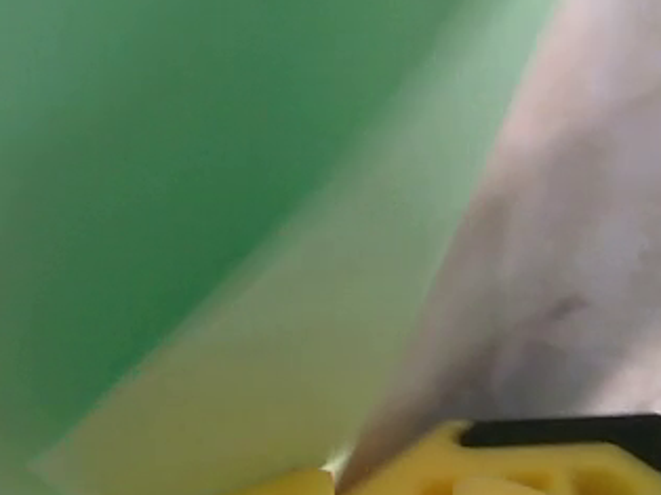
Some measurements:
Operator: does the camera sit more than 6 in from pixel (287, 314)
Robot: No.
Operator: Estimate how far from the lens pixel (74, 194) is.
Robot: Approximately 7.8 cm.
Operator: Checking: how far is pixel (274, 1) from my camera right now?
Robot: About 8.3 cm from the camera.
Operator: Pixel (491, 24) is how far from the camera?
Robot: Depth: 10.6 cm.
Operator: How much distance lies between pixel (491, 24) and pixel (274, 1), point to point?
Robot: Best guess: 3.6 cm.
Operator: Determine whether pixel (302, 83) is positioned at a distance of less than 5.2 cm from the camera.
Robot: No.
